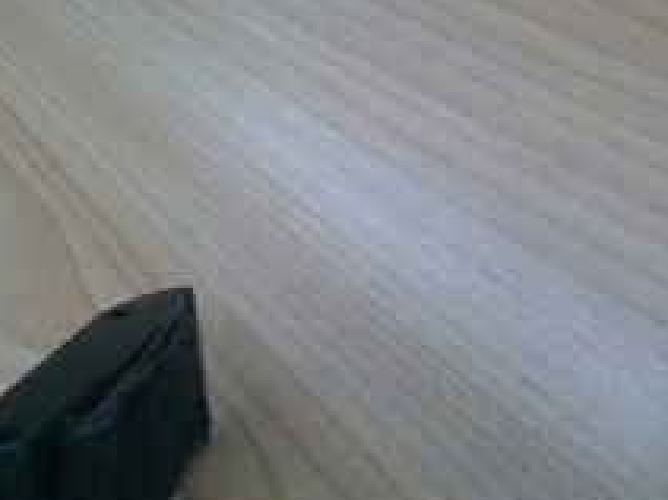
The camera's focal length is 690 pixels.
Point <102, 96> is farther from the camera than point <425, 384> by 3.6 centimeters.
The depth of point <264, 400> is 10.2 centimeters.
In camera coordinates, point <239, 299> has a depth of 11.1 centimeters.
